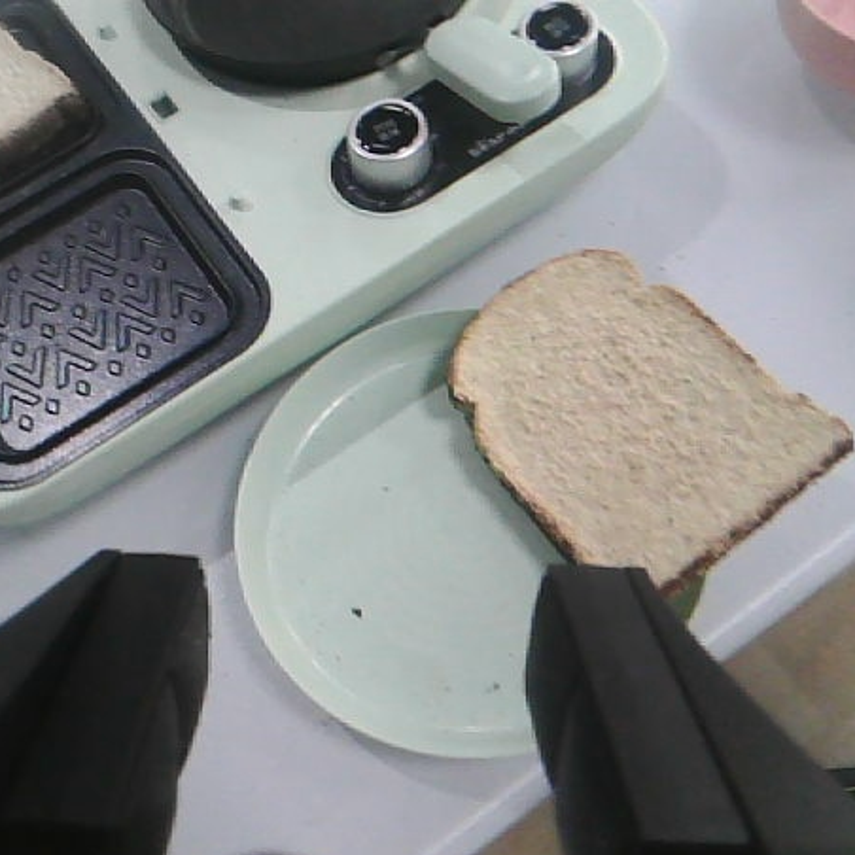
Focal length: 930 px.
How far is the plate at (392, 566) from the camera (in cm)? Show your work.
Actual size ≈ 16.8 cm
Opposite edges: (323, 360), (468, 756)
Size in pixels = sqrt((468 - 323)^2 + (756 - 360)^2) = 422 px
Depth = focal length * actual size / size in pixels = 930 * 16.8 / 422 = 37.0 cm
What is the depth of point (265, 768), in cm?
35.2
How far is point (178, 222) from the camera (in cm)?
38.5
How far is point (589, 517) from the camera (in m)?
0.352
